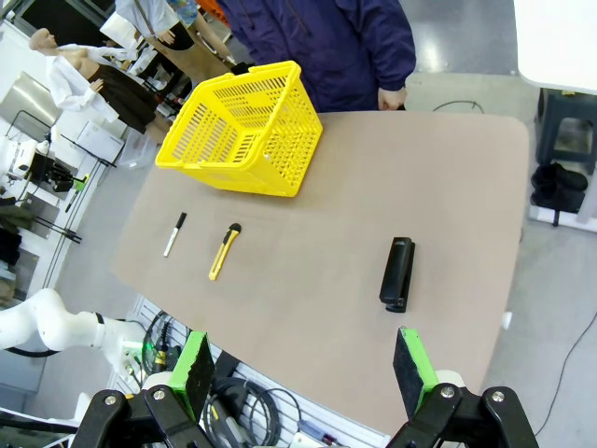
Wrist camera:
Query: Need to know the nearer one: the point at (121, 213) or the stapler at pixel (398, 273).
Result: the stapler at pixel (398, 273)
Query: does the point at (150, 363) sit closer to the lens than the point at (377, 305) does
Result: no
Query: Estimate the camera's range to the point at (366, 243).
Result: 60.2 centimetres
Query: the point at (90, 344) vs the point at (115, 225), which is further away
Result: the point at (115, 225)
